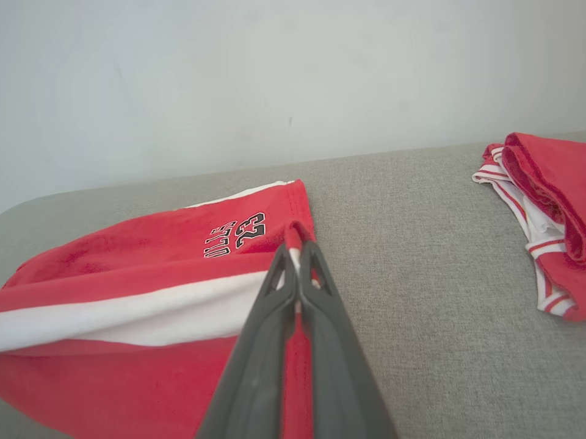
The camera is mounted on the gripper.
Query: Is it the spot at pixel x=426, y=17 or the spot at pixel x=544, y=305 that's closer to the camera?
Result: spot at pixel x=544, y=305
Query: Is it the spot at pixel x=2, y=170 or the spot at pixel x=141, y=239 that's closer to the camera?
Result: spot at pixel x=141, y=239
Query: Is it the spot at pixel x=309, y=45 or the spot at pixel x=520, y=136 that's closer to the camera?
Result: spot at pixel x=520, y=136
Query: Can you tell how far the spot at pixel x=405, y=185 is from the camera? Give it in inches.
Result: 11.9
